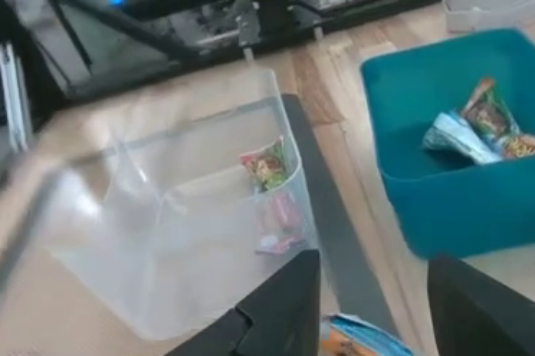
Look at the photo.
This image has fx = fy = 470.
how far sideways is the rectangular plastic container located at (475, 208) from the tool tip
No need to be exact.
0.07 metres right, roughly.

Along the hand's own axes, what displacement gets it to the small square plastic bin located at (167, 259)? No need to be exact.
Move the gripper 0.10 metres left, 0.06 metres down and 0.12 metres forward.

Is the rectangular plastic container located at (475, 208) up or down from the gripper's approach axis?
It's down.

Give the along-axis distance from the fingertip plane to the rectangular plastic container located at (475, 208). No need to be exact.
It's 0.13 metres.

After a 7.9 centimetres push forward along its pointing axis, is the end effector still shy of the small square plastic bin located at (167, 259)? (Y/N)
Y

